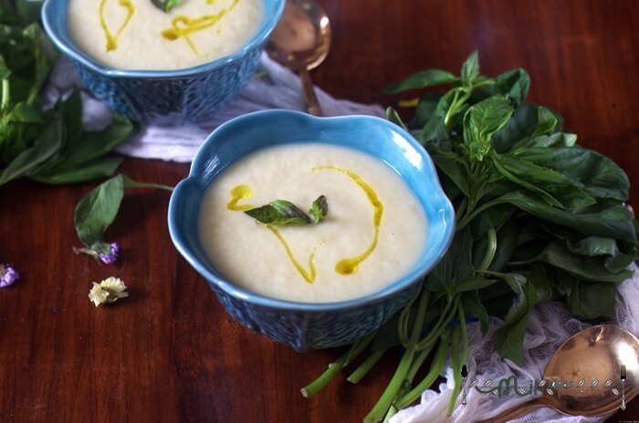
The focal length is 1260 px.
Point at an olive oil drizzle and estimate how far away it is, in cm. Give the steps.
Location: (376, 221)
Endpoints: (356, 173), (356, 272)
Size in pixels = 272 - 173 = 99 px
Real size ≈ 5.2 cm
Distance = focal length × real size / size in pixels = 1260 × 5.2 / 99 = 66.2 cm
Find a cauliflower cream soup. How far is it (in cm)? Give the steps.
Location: (313, 249)
Endpoints: (200, 220), (426, 227)
Size in pixels = √((426 - 200)² + (227 - 220)²) = 226 px
Real size ≈ 12.1 cm
Distance = focal length × real size / size in pixels = 1260 × 12.1 / 226 = 67.5 cm
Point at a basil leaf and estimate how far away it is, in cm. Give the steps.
Location: (578, 218)
Endpoints: (499, 198), (633, 229)
Size in pixels = √((633 - 499)² + (229 - 198)²) = 138 px
Real size ≈ 7.6 cm
Distance = focal length × real size / size in pixels = 1260 × 7.6 / 138 = 69.4 cm
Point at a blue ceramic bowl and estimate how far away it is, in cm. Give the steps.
Location: (289, 313)
Endpoints: (172, 201), (448, 244)
Size in pixels = √((448 - 172)² + (244 - 201)²) = 279 px
Real size ≈ 14.9 cm
Distance = focal length × real size / size in pixels = 1260 × 14.9 / 279 = 67.3 cm
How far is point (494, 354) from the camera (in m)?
0.705
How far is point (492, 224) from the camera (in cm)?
70.6
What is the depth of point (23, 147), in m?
0.773
